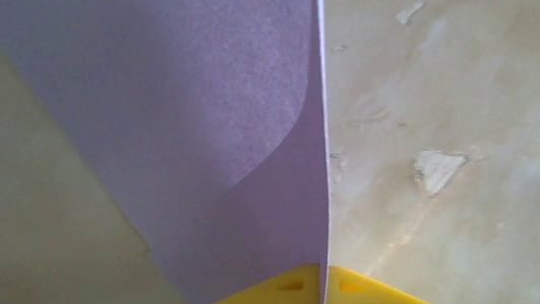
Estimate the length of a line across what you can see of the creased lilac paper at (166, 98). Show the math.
Real size ≈ 7.0 cm
Endpoints: (44, 102), (321, 93)
Apparent size = √((321 - 44)² + (102 - 93)²) = 277 px
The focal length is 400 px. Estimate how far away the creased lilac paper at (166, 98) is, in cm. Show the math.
Depth = focal length · real size / apparent size = 400 · 7.0 / 277 = 10.1 cm
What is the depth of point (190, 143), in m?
0.100
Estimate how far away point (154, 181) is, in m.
0.099
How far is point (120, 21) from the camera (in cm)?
9.9
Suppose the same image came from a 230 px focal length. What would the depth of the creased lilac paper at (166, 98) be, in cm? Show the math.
Depth = focal length · real size / apparent size = 230 · 7.0 / 277 = 5.8 cm
